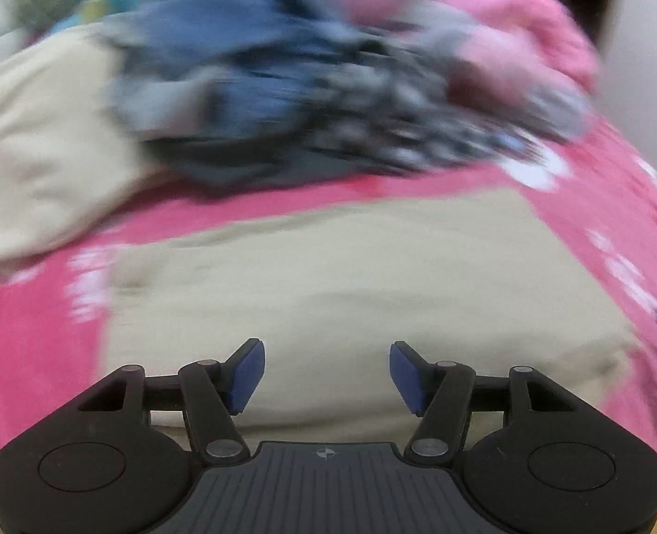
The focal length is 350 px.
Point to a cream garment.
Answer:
(43, 146)

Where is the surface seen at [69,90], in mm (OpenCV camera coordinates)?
(-311, -212, 291)

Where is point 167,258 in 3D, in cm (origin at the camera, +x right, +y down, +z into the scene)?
(-12.3, -0.7, 24.6)

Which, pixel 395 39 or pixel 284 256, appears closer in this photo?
pixel 284 256

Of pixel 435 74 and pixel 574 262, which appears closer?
pixel 574 262

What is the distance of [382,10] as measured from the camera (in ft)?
1.617

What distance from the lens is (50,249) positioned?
10.80 inches

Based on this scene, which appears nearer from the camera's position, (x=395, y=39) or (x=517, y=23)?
(x=395, y=39)

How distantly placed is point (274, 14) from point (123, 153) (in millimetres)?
236

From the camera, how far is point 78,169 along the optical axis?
0.935 ft

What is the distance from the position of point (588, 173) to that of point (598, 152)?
15.7 centimetres

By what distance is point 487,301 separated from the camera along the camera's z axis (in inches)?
10.37

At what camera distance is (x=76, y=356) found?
21.7cm

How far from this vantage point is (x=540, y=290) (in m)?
0.275

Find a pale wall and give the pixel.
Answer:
(651,76)

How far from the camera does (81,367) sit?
213 millimetres

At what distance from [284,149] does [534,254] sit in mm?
294

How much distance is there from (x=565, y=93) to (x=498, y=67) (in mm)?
225

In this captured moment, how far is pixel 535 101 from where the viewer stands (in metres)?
0.496
